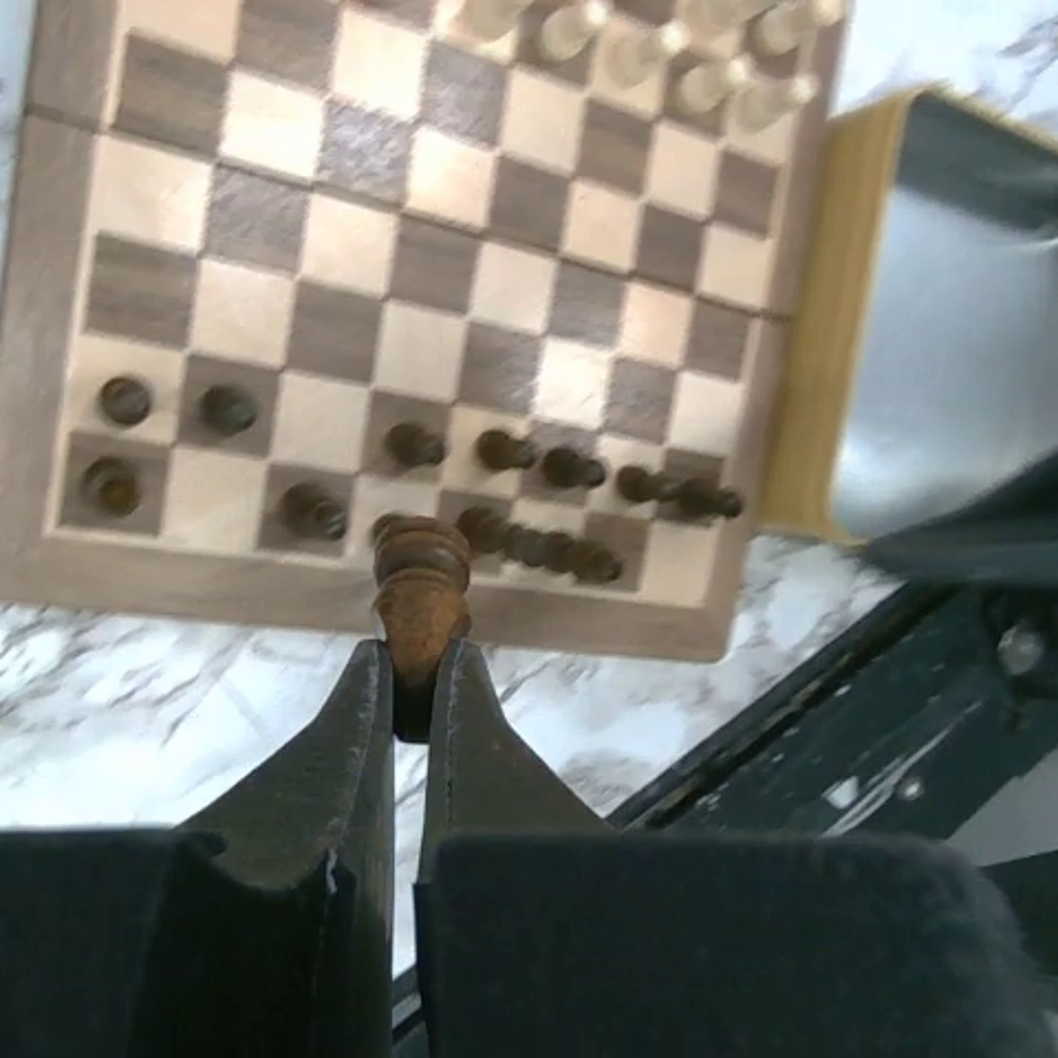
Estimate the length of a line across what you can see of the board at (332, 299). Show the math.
Real size ≈ 28.4 cm
Edges: (4, 267), (780, 344)
Size in the image = √((780 − 4)² + (344 − 267)²) = 780 px
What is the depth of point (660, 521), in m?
0.380
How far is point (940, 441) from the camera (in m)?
0.465
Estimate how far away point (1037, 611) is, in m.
0.502
